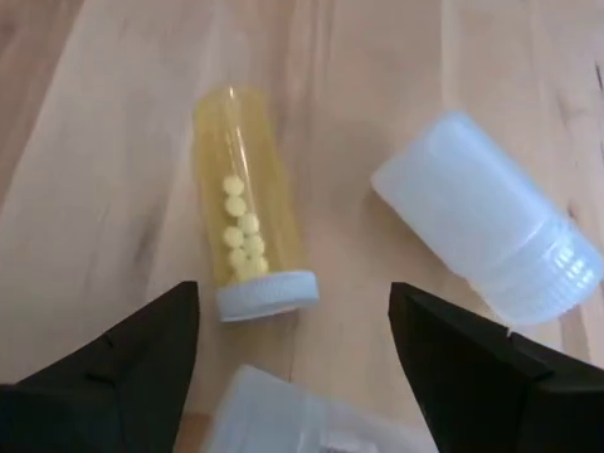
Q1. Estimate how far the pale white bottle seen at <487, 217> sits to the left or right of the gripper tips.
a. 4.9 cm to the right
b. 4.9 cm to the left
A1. a

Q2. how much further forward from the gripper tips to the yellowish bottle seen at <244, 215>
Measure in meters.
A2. 0.008 m

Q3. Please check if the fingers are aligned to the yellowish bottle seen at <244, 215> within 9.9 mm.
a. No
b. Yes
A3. a

